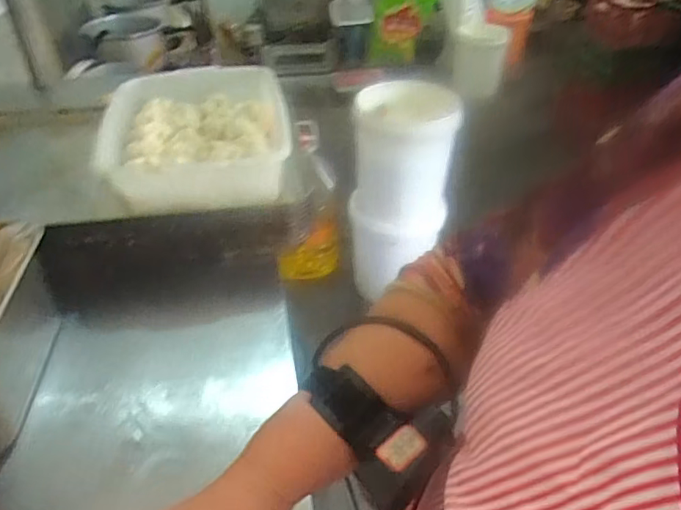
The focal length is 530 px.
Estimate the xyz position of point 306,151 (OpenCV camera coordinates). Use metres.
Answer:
(-0.111, -0.337, 1.714)

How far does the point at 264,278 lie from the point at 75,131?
0.503 m

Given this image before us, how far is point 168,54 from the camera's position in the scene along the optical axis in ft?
8.096

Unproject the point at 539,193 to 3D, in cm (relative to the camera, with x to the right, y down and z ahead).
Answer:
(12.0, -3.7, 32.1)

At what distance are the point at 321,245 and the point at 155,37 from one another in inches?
47.18

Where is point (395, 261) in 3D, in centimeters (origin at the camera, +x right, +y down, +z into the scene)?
(21.5, 2.5, 208.3)

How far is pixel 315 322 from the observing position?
6.838 ft

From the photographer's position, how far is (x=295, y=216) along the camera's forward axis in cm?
77.8

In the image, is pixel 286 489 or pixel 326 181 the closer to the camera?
pixel 286 489

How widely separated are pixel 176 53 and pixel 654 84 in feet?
7.150

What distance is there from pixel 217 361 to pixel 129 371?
0.116m

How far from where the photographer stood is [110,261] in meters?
0.754

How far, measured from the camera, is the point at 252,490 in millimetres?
306

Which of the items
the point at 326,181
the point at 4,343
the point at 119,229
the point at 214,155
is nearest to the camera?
the point at 4,343

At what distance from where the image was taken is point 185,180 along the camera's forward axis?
2.368 ft

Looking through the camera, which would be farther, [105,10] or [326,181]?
[105,10]

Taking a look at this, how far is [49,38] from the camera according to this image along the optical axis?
214.6 centimetres

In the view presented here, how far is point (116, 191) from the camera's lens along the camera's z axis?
2.369ft

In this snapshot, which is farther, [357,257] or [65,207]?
[357,257]

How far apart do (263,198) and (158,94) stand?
0.377 m

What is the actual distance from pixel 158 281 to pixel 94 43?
1.837 metres

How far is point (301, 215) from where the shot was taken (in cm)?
78.5

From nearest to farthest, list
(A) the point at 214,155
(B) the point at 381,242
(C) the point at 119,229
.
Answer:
(C) the point at 119,229 → (A) the point at 214,155 → (B) the point at 381,242
